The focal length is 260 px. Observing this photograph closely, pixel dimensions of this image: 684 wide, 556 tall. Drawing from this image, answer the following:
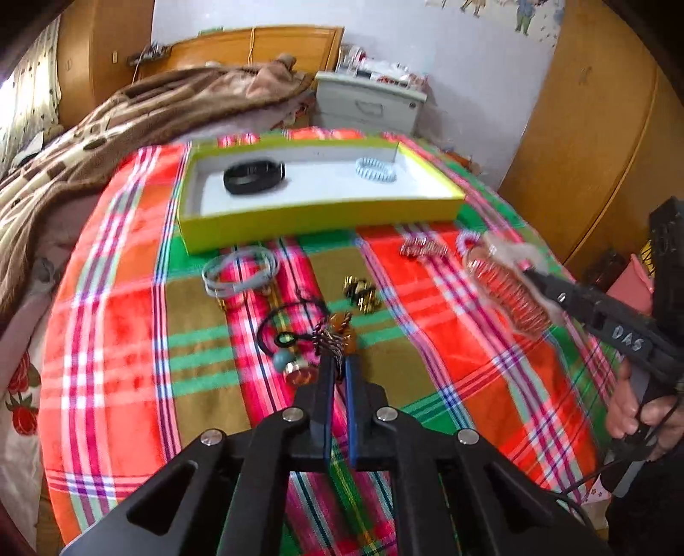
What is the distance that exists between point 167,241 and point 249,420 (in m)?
0.163

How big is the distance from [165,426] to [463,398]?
0.176 meters

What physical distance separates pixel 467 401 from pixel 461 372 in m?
0.021

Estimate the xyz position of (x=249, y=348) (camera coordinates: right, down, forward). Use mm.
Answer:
(-53, 32, 147)

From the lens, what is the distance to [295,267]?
19.0 cm

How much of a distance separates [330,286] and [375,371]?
0.068 metres

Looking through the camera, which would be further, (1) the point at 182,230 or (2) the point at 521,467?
(1) the point at 182,230

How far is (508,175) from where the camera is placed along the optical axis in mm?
1128

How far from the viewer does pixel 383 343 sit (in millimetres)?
162

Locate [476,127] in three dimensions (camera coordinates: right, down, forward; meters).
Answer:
(0.724, -0.876, 1.041)

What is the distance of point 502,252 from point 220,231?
0.200m

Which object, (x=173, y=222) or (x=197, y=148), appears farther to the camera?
(x=197, y=148)

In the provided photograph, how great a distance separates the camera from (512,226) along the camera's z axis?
304 mm

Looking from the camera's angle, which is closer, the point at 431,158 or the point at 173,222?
the point at 173,222

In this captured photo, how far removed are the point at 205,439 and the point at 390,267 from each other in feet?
0.581

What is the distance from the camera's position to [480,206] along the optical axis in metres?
0.314

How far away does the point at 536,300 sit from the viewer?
0.138m

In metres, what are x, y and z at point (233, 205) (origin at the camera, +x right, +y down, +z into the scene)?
(-0.100, -0.085, 0.227)

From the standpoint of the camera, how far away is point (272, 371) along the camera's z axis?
0.141m

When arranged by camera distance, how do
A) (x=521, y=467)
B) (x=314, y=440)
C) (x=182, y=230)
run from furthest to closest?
1. (x=182, y=230)
2. (x=521, y=467)
3. (x=314, y=440)

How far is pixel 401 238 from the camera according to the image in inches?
9.21

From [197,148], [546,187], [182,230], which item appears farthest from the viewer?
[546,187]

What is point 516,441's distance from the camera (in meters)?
0.126
